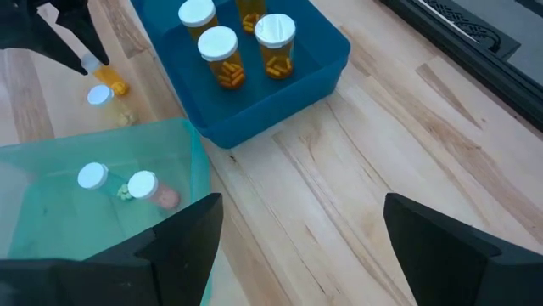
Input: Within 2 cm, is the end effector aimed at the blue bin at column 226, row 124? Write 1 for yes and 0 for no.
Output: 0
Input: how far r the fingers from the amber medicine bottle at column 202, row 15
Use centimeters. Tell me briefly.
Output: My estimate: 30.8 cm.
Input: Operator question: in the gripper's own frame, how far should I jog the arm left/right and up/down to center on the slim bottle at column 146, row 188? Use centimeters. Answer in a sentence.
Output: The in-plane displacement from the gripper axis to the slim bottle at column 146, row 188 amounts to 12.9 cm to the left and 5.9 cm down.
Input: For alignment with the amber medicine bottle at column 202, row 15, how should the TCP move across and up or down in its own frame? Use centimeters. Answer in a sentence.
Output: Shift 9.9 cm to the left and 9.9 cm up.
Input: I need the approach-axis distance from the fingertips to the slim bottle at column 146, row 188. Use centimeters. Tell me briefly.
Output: About 12.9 cm along the axis.
